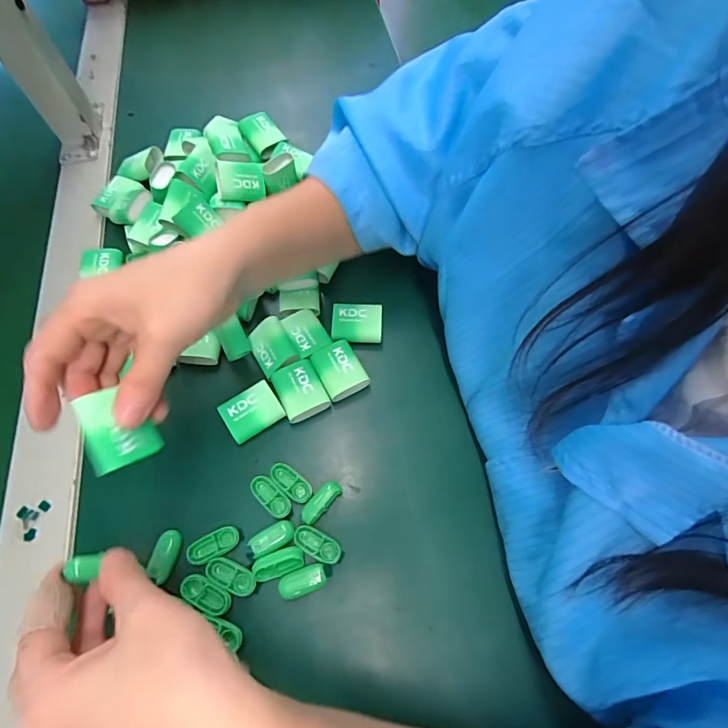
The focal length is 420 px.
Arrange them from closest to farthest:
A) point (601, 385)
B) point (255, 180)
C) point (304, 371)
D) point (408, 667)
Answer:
1. point (601, 385)
2. point (408, 667)
3. point (304, 371)
4. point (255, 180)

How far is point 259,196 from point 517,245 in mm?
259

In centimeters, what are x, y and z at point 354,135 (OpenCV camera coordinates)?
(-0.7, -16.5, 30.3)

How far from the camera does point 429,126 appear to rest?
283 mm

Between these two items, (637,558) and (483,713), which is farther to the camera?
(483,713)

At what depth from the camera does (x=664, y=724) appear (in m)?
0.19

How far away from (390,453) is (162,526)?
176mm

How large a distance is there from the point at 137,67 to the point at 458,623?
73.1cm

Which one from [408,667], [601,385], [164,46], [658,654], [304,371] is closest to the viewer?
[658,654]

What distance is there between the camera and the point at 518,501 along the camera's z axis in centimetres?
26.4

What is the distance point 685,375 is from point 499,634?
199 mm

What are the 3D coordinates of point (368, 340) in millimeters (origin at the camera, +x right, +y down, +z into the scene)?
(4, -20, 351)

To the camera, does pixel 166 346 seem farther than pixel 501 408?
No

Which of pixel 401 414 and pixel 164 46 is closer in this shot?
pixel 401 414

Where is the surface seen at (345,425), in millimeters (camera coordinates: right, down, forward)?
(-15, 51, 346)

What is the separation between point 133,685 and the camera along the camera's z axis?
16.7cm

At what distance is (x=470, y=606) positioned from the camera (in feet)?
0.96

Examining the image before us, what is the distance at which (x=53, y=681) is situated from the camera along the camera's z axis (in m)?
0.17

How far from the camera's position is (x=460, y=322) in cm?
30.1

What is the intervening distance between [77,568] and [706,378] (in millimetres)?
331

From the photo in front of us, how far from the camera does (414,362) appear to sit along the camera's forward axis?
0.36 m

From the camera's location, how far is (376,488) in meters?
0.34

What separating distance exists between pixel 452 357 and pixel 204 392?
0.20 meters
